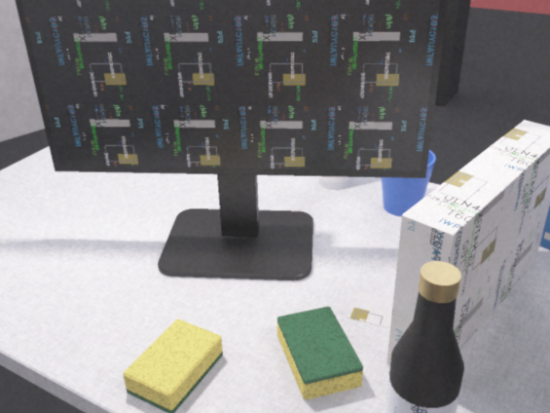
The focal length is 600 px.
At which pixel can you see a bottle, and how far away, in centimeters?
(426, 362), 48.1 centimeters

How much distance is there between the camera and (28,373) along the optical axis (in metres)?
0.705

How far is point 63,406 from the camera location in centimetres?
149.4

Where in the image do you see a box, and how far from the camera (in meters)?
(480, 228), 0.608 meters

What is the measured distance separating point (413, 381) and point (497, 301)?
0.321 meters

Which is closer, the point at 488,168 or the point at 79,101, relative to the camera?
the point at 488,168

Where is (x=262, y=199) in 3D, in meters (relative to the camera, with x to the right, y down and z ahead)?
(-0.022, -0.012, 1.012)

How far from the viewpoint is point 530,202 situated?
71.8 cm

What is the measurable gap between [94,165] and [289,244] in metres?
0.302

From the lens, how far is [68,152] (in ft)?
2.738

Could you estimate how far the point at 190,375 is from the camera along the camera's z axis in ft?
2.122

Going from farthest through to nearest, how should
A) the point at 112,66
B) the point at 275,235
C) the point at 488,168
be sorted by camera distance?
the point at 275,235 > the point at 112,66 > the point at 488,168

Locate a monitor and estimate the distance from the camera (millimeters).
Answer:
(236, 77), 759 millimeters

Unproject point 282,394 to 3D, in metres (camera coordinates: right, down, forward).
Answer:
(0.008, 0.205, 0.656)

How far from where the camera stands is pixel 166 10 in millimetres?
720

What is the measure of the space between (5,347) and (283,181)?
52.8cm

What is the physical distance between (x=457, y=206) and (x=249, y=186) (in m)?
0.338

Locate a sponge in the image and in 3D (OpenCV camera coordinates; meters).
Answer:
[318,353], at (0.048, 0.162, 0.666)

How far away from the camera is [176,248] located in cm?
87.6

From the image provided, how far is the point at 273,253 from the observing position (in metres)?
0.861
